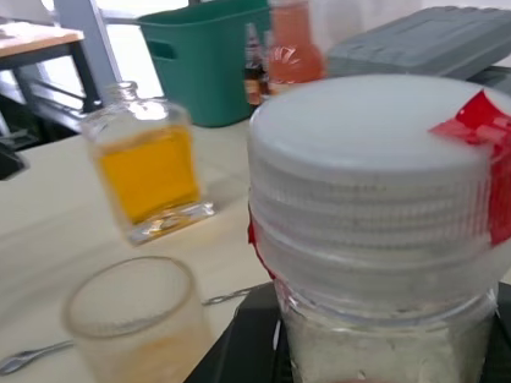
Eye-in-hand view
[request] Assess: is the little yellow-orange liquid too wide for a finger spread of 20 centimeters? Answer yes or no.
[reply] no
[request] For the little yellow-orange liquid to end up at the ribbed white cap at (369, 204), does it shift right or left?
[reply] right
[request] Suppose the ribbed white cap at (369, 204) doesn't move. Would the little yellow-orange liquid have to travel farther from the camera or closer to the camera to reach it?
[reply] closer
